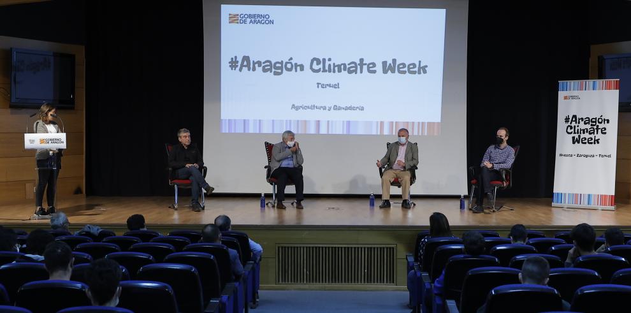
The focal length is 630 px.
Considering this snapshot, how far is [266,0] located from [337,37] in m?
1.18

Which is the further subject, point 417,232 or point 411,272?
point 417,232

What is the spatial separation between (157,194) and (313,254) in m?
4.42

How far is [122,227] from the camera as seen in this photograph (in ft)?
22.0

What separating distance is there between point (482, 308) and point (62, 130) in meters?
7.42

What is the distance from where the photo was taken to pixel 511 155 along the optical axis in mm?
8016

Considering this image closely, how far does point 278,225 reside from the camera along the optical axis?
6.47m

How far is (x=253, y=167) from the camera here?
9602 millimetres

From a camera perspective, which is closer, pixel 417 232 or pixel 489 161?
pixel 417 232

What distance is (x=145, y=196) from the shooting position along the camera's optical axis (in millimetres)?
10008

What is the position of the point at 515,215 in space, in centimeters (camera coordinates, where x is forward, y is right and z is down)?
(762, 243, 72)

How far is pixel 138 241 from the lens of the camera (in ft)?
14.4

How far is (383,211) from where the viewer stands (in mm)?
7785

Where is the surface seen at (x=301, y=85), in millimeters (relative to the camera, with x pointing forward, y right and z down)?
(9281, -203, -1046)

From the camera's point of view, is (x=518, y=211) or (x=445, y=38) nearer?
(x=518, y=211)

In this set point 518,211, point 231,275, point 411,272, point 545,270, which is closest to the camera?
point 545,270

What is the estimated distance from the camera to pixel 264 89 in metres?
9.30

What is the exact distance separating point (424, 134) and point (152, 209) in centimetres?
410

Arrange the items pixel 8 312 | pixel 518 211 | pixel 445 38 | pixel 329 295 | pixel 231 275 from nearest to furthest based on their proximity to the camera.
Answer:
pixel 8 312, pixel 231 275, pixel 329 295, pixel 518 211, pixel 445 38

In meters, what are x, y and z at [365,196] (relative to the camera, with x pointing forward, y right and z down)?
(9.66, 0.77, 0.61)

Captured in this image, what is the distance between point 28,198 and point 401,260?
18.8ft

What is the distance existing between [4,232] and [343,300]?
2.93 metres

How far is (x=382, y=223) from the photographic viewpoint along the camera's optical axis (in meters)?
6.62
